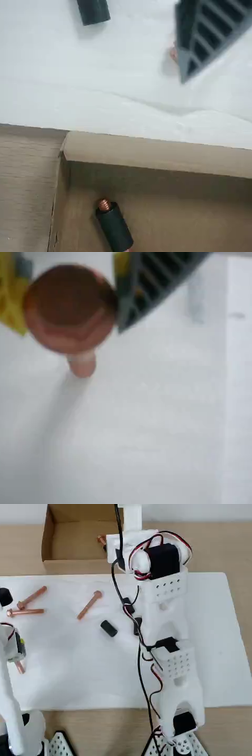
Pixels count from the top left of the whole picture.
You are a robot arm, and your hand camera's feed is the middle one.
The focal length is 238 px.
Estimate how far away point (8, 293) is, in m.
0.09
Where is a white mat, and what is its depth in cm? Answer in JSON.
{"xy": [150, 425], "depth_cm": 20.1}
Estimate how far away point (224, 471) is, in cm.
21.3
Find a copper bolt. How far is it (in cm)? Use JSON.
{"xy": [70, 304], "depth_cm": 8.1}
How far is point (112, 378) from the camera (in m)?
0.19
